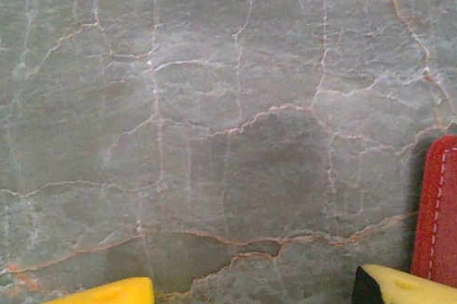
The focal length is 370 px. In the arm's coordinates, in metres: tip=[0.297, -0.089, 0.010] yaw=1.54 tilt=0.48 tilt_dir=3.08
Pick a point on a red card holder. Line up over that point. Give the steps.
Red card holder: pixel (455, 158)
Where the gripper would land: (253, 282)
Gap right in the image ≈ 0.051 m
Gap up in the image ≈ 0.032 m
Image right, in the arm's axes = (cos(yaw), sin(yaw)) = (cos(1.54), sin(1.54)) = (0.031, 1.000)
Image up, in the arm's axes = (-sin(yaw), cos(yaw)) = (-1.000, 0.031)
Move = gap right · image right + gap up · image up = 0.051 · (0.031, 1.000) + 0.032 · (-1.000, 0.031) = (-0.030, 0.052) m
New position = tip + move = (0.297, -0.089) + (-0.030, 0.052) = (0.267, -0.037) m
Length of the move = √((-0.030)² + 0.052²) = 0.060 m
Already lined up (within 0.02 m)? 0.060 ≥ 0.02, so no
